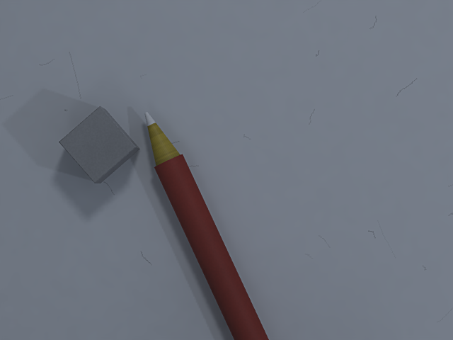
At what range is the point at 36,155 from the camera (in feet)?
1.634

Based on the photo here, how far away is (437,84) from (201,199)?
11.7 centimetres

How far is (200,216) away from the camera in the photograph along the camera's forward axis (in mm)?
484

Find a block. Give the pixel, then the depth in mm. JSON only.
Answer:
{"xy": [99, 145], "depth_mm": 475}

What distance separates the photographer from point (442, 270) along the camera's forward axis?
497mm

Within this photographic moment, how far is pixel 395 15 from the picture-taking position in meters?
0.499

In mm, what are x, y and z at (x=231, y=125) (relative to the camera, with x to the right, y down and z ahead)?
(2, -20, 498)

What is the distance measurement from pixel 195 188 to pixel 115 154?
0.127ft

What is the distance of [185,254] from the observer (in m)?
0.498

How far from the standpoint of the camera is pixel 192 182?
0.487m

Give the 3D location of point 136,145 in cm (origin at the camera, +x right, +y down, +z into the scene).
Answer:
(-4.0, -1.1, 48.9)

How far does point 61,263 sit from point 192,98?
9.4 cm

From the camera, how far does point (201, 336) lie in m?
0.497

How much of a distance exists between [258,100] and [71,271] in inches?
4.45

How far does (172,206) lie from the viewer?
1.606ft
